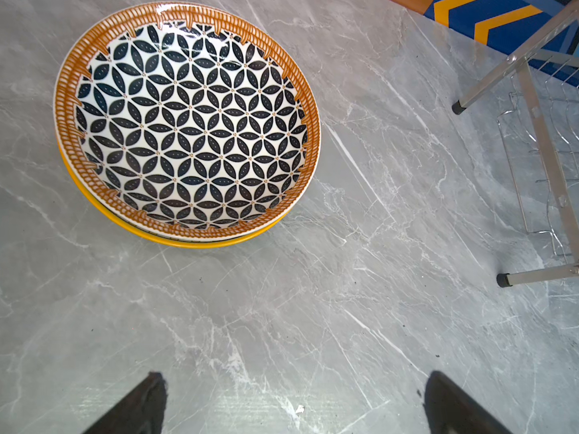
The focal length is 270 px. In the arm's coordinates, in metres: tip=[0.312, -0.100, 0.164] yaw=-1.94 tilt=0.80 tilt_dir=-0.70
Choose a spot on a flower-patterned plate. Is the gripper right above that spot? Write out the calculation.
Flower-patterned plate: at (185, 110)
Going straight down, the gripper lands at: (244, 345)
Error right in the image ≈ -0.065 m
Error up in the image ≈ 0.197 m
Image right, in the arm's axes = (cos(yaw), sin(yaw)) = (cos(-1.94), sin(-1.94)) = (-0.361, -0.933)
Image up, in the arm's axes = (-sin(yaw), cos(yaw)) = (0.933, -0.361)
Move = error right × image right + error up × image up = -0.065 × (-0.361, -0.933) + 0.197 × (0.933, -0.361) = (0.207, -0.010) m
Target = tip + move = (0.312, -0.100) + (0.207, -0.010) = (0.519, -0.110) m
Length of the move = √(0.207² + (-0.010)²) = 0.207 m
Lined up (within 0.02 m)? 0.207 ≥ 0.02, so no
